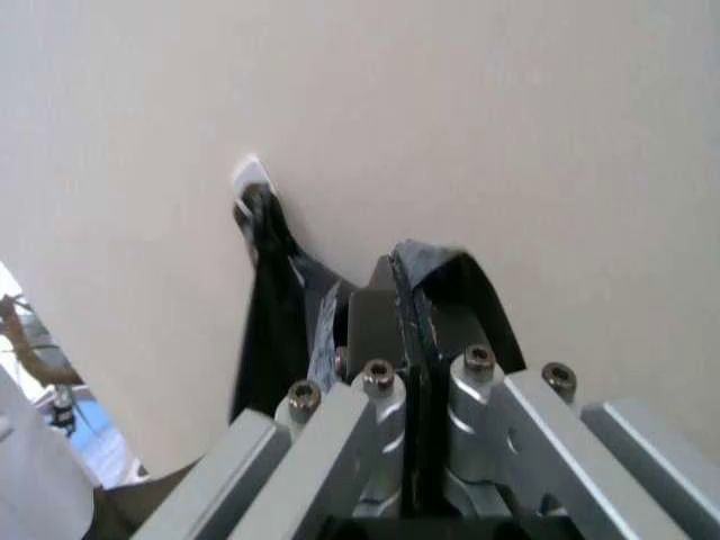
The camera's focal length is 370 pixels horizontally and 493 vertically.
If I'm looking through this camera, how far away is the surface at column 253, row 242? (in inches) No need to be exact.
17 in, roughly.
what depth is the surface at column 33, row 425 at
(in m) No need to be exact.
Roughly 1.12 m.
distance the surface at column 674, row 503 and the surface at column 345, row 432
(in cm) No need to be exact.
Just about 6 cm.
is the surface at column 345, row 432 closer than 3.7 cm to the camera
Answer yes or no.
No
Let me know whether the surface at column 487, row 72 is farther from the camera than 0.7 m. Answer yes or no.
No
